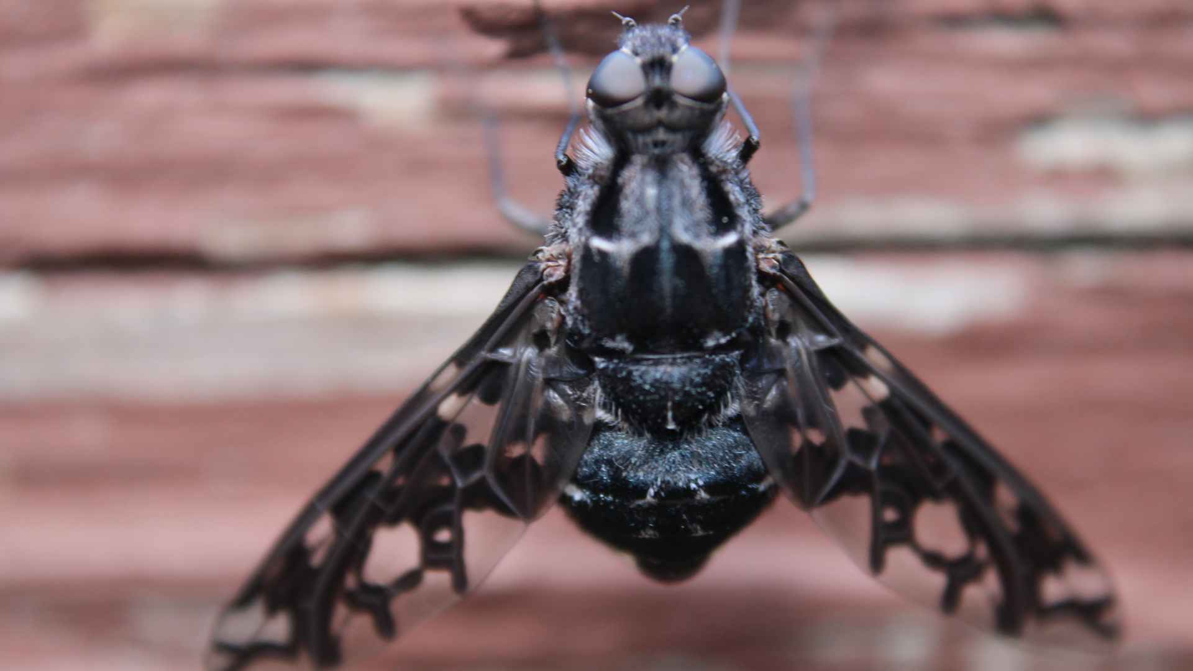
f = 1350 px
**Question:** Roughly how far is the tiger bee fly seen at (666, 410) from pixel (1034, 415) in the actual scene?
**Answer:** About 16mm

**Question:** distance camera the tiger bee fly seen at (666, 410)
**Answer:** About 38mm

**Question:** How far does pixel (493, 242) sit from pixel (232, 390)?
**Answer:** About 10mm

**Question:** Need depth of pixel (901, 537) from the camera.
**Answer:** About 39mm

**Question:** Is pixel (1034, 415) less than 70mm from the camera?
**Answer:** Yes

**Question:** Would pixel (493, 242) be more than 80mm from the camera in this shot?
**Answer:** No

